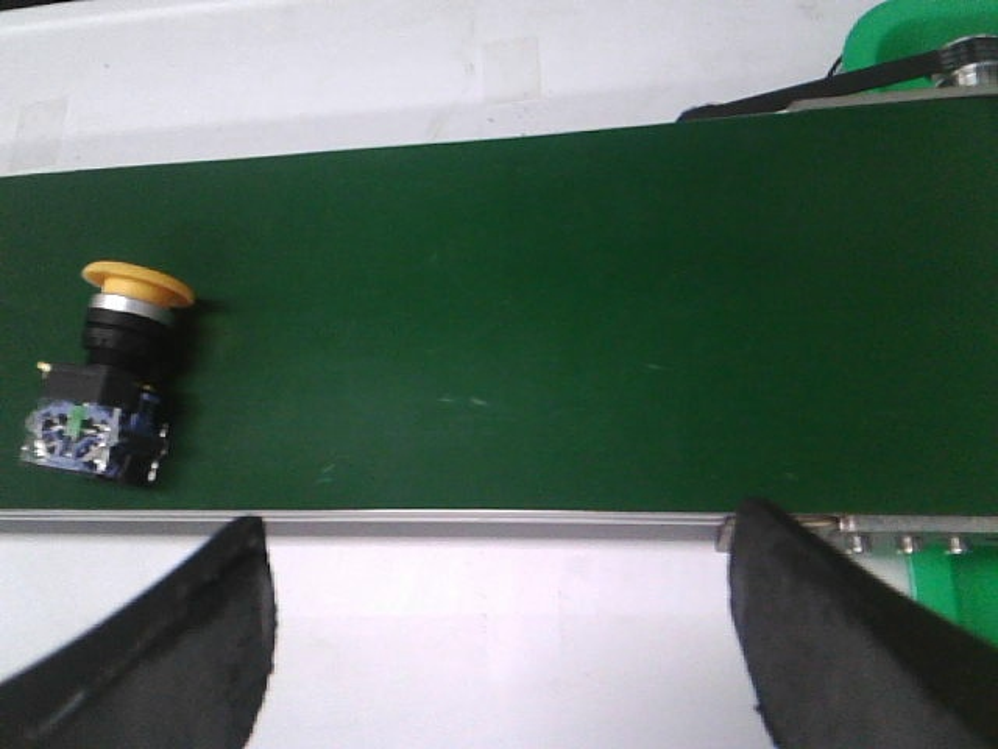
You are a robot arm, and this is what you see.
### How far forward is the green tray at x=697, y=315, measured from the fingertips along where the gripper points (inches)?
6.3 inches

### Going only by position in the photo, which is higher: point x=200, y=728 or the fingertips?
the fingertips

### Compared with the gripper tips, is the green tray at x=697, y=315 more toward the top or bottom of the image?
top

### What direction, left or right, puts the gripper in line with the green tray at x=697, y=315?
right

